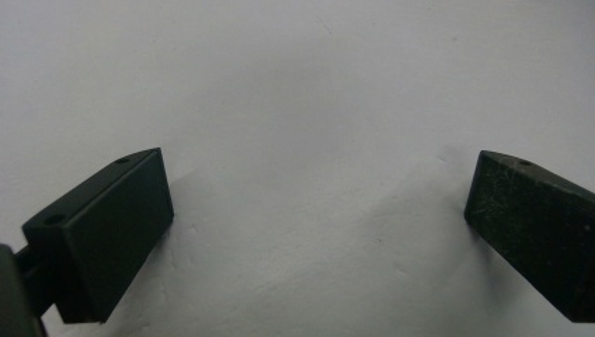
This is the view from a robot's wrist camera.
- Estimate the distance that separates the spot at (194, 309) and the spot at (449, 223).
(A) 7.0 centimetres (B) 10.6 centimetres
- B
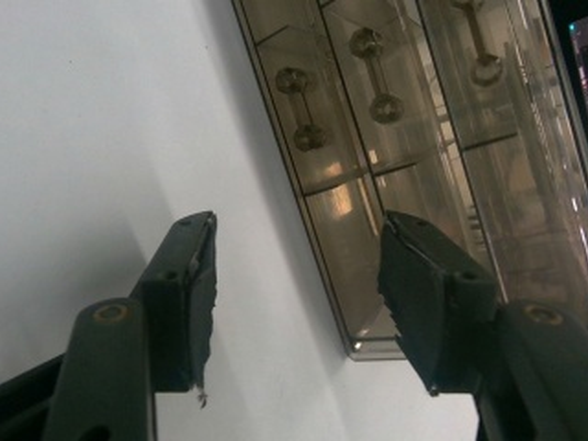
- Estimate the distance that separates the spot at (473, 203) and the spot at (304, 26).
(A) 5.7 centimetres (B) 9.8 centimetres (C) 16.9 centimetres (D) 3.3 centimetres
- B
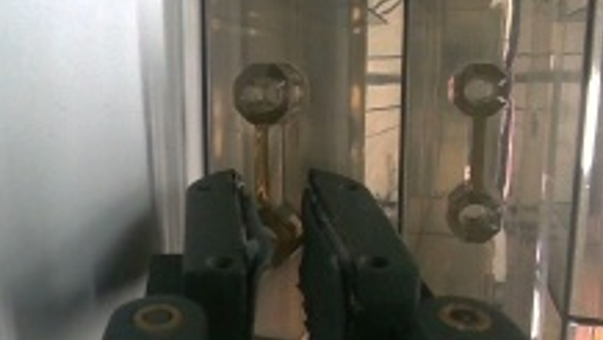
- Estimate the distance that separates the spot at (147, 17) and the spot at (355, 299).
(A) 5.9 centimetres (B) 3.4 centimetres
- A
